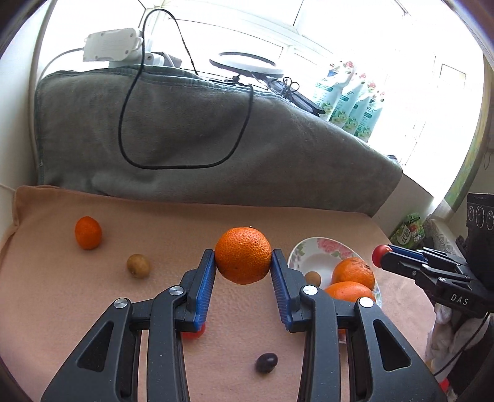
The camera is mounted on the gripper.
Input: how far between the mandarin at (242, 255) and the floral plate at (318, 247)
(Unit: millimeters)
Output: 222 millimeters
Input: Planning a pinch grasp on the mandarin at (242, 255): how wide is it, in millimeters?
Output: 34 millimeters
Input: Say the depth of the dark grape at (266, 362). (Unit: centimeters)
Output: 13.7 centimeters
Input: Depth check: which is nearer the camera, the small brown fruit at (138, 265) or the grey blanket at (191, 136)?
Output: The small brown fruit
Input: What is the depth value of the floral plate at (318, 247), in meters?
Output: 0.287 meters
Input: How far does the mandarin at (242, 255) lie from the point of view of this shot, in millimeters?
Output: 106 millimeters
